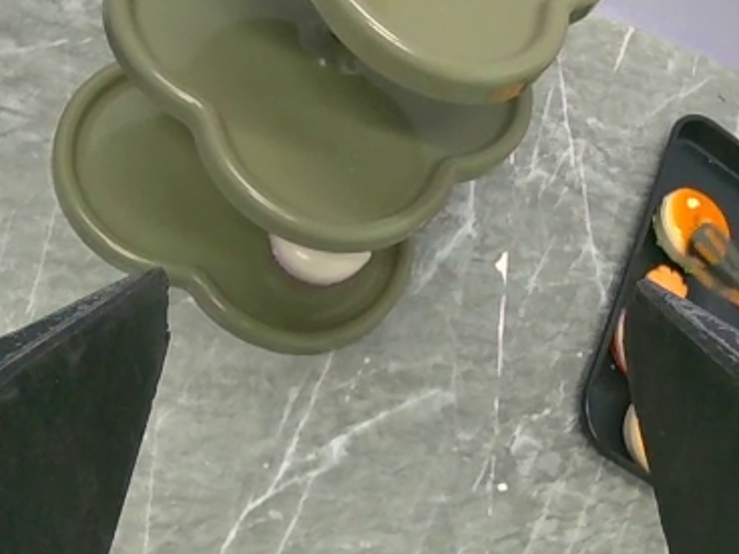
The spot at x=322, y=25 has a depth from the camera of 42.9 centimeters.
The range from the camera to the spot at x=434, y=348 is 56.3 centimeters.
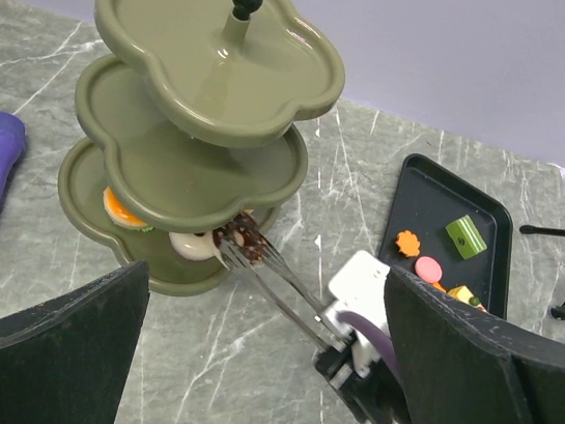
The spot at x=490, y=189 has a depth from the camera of 78.9 centimeters.
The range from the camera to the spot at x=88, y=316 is 10.2 centimeters.
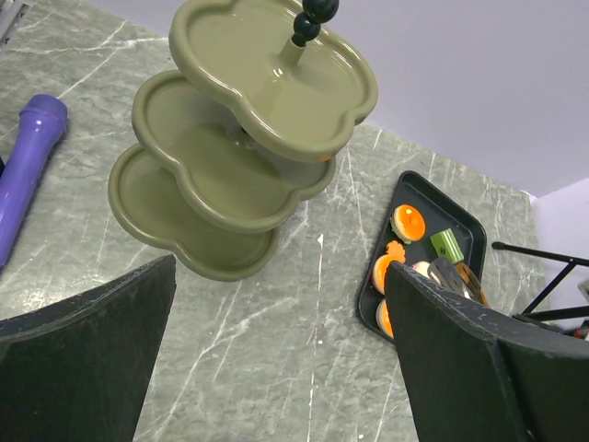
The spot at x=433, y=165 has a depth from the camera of 79.8 centimeters.
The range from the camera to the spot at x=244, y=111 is 28.2 centimeters.
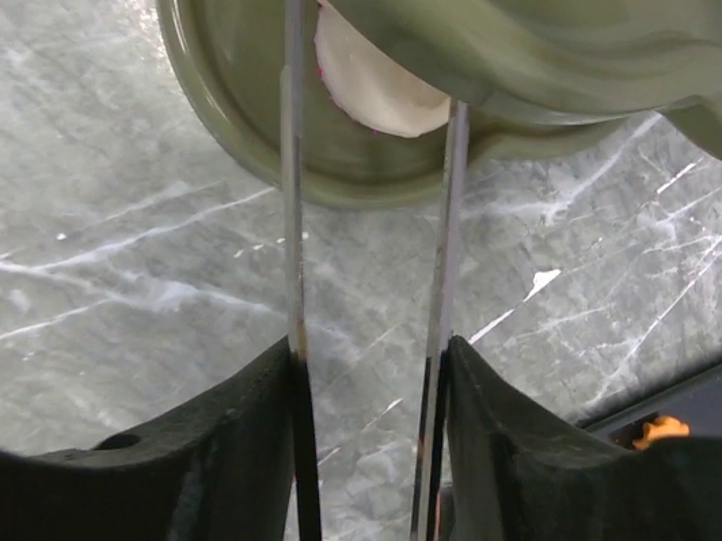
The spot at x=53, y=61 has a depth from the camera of 20.1 centimeters.
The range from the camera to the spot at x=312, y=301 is 25.1 centimeters.
